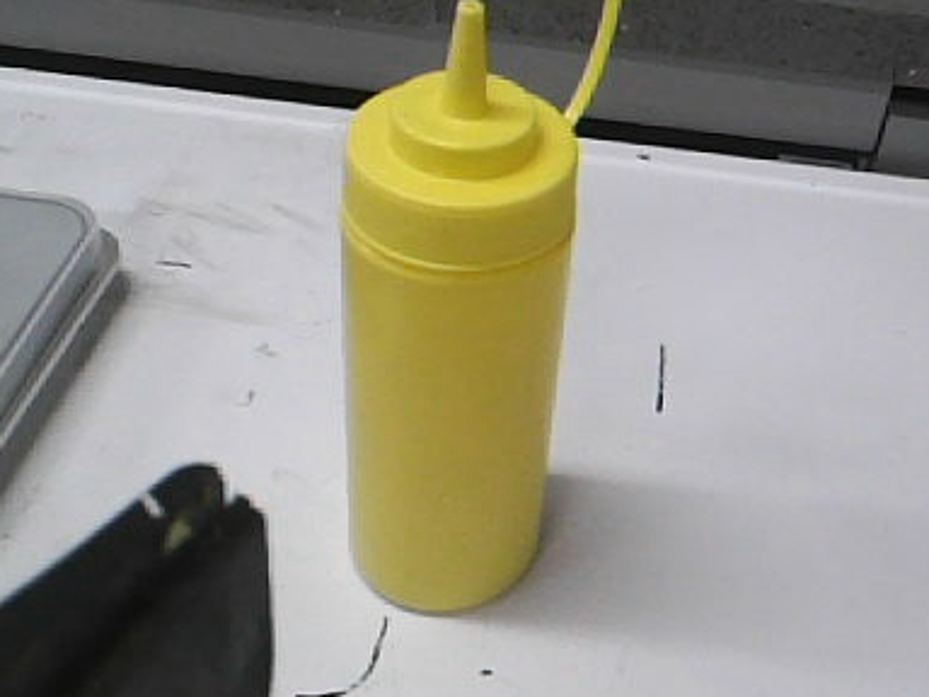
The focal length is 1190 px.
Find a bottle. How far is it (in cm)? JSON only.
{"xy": [460, 158], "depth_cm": 28.8}
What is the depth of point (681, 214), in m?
0.56
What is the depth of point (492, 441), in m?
0.34
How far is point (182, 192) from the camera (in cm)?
53.8
